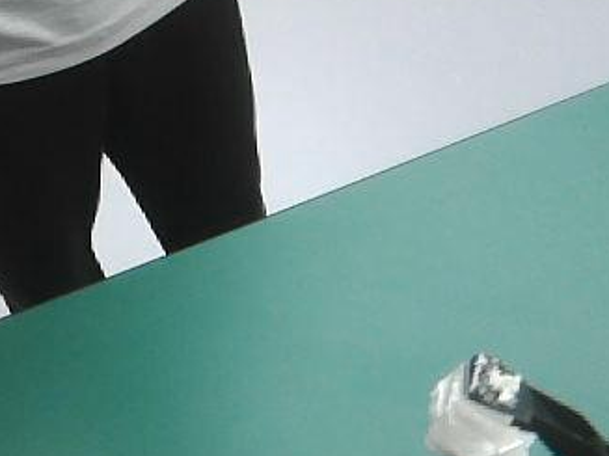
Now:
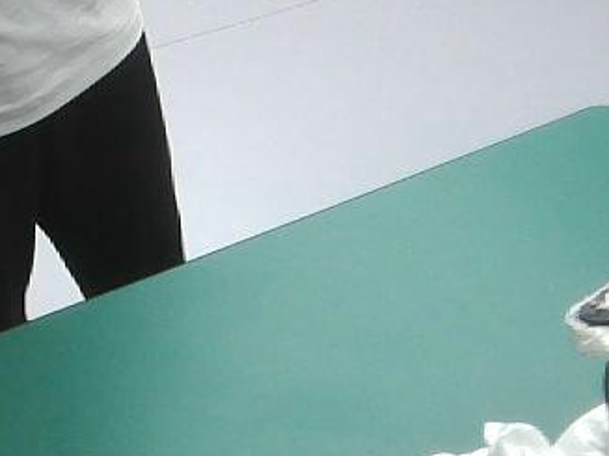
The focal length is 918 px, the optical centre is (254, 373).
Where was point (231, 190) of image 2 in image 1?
[300, 119]
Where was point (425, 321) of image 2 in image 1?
[526, 284]
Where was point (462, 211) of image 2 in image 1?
[568, 160]
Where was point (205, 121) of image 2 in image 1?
[273, 44]
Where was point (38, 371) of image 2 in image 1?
[114, 332]
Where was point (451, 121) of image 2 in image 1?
[535, 44]
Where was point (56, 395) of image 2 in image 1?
[133, 359]
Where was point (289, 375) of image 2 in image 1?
[378, 342]
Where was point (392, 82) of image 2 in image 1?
[472, 1]
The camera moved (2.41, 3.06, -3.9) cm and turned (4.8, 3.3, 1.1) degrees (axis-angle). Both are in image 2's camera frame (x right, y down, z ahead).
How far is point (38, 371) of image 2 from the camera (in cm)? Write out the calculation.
Same point in image 1: (114, 332)
Lens distortion: small
Without the rotation = (114, 332) rotated by (-4.8, -3.3, -1.1) degrees = (59, 412)
Disparity in y = 412 − 371 = 41 px
Pixels from centre = 412 − 373 = 39 px
Depth = (focal length × move down − pixels from centre × move ahead) / disparity = (918 × 3.06 − 39 × (-3.9)) / 41 = (2809.08 − (-152.1)) / 41 = 2961.18 / 41 = 72.2 cm
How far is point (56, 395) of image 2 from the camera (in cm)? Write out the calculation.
Same point in image 1: (133, 359)
Lens distortion: small
Without the rotation = (133, 359) rotated by (-4.8, -3.3, -1.1) degrees = (79, 439)
Disparity in y = 439 − 395 = 44 px
Pixels from centre = 439 − 373 = 66 px
Depth = (focal length × move down − pixels from centre × move ahead) / disparity = (918 × 3.06 − 66 × (-3.9)) / 44 = (2809.08 − (-257.4)) / 44 = 3066.48 / 44 = 69.7 cm
